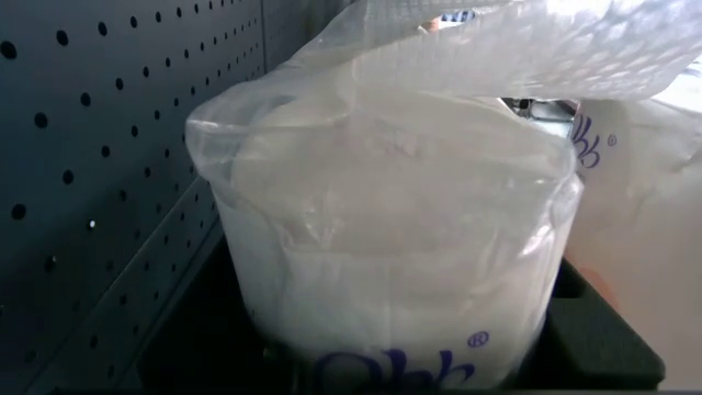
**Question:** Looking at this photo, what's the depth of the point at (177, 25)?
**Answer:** Approx. 8.8in

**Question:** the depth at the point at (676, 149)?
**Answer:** Approx. 4.9in

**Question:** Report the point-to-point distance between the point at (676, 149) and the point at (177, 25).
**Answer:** Approx. 10.2in

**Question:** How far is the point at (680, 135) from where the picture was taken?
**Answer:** Approx. 4.9in

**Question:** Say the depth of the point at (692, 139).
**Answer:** Approx. 4.8in

